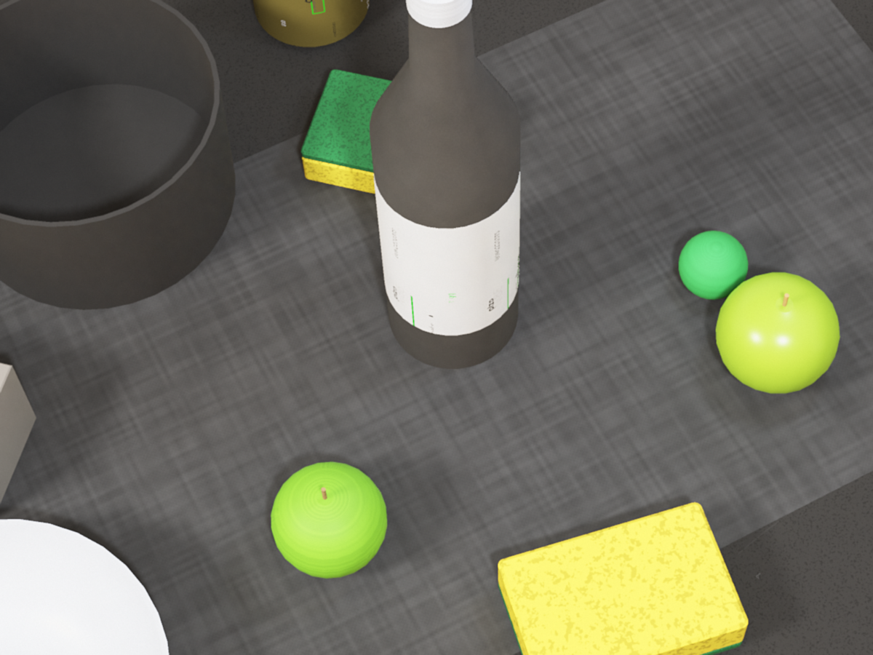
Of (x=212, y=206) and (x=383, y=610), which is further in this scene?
(x=212, y=206)

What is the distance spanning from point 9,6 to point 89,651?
1.253ft

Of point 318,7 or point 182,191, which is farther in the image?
point 318,7

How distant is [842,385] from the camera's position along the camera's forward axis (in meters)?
1.100

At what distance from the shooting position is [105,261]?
1094 mm

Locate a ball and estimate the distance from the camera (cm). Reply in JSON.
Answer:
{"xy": [713, 265], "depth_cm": 109.9}

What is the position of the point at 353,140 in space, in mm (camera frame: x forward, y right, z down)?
(1158, -50, -112)

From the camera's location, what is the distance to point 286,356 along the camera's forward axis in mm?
1120

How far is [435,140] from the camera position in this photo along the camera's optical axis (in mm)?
934

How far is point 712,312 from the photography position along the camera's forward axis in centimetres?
112.6

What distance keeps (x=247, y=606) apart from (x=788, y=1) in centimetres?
52.3

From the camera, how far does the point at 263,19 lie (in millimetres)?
1221

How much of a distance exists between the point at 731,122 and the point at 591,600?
34.2 cm

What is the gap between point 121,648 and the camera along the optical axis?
39.99 inches

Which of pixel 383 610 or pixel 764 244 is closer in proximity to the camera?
pixel 383 610

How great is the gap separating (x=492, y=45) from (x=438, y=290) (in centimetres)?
25.1

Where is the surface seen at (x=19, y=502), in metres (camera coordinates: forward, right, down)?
(1.079, -0.233, 0.098)

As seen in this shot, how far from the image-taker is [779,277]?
1.069 metres

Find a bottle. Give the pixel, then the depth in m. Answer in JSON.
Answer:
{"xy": [447, 194], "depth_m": 0.955}
